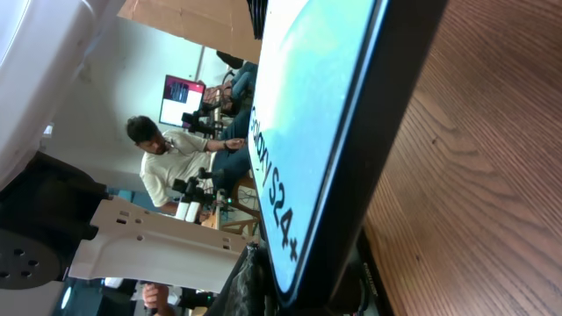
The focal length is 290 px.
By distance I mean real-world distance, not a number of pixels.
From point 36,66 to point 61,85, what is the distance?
0.63 inches

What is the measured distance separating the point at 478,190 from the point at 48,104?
1.248ft

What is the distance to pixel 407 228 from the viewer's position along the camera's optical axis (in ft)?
1.215

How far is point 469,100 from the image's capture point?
1.069ft

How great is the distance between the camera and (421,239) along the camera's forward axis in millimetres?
346

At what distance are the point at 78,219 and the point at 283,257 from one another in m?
0.252

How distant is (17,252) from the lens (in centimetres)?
21.3

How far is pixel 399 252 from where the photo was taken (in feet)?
1.228

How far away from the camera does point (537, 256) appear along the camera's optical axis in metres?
0.238

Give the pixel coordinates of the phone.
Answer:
[316,115]

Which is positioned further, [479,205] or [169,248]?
[479,205]

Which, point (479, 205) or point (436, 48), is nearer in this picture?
point (479, 205)

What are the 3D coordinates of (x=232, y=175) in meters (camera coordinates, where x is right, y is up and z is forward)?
(-0.324, -0.128, 2.000)

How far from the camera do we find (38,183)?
23.5cm

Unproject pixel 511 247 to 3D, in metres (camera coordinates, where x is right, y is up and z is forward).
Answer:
(0.212, -0.083, 0.256)

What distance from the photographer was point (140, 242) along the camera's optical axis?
257 mm

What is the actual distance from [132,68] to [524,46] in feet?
12.146

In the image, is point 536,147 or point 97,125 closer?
point 536,147
